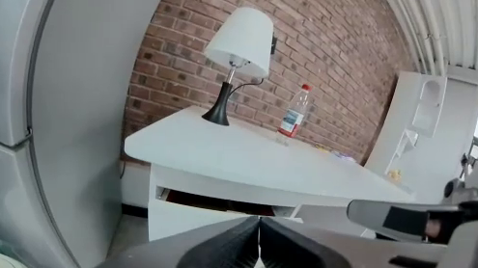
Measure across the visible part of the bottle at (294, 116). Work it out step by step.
Physical size ≈ 19.7 cm
Endpoints: (285, 135), (309, 85)
Size in the image = √((309 − 285)² + (135 − 85)²) = 55 px
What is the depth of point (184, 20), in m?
0.522
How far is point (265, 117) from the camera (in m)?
0.863
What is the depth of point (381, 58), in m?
1.074
